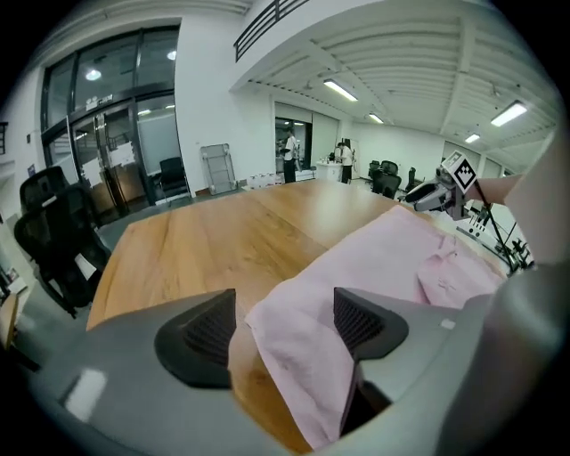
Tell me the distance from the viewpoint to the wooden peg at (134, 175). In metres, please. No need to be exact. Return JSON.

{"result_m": null}

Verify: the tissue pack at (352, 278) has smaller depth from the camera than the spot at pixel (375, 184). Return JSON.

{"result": null}

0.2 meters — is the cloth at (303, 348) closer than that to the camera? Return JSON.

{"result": true}

